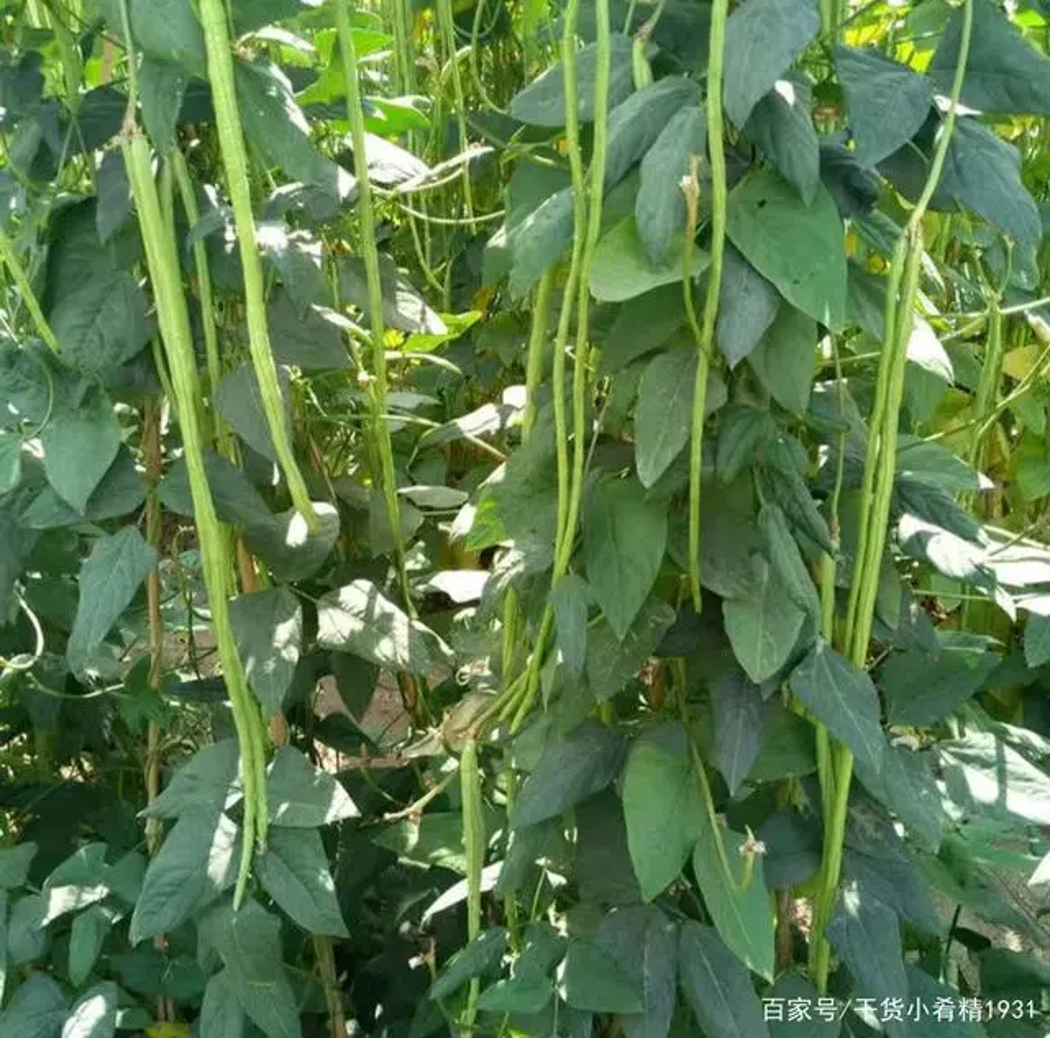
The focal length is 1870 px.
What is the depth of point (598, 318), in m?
1.376
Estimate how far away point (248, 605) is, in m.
1.443
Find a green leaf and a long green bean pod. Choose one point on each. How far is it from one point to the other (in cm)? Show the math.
Green leaf: pixel (660, 807), depth ≈ 134.6 cm
Long green bean pod: pixel (200, 481), depth ≈ 130.4 cm
Gap across the image ≈ 39.9 cm
Depth gap = 134.6 - 130.4 = 4.2 cm
Total distance = √(gap across the image² + depth gap²) = √(39.9² + 4.2²) = 40.1 cm
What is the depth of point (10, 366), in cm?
143.0
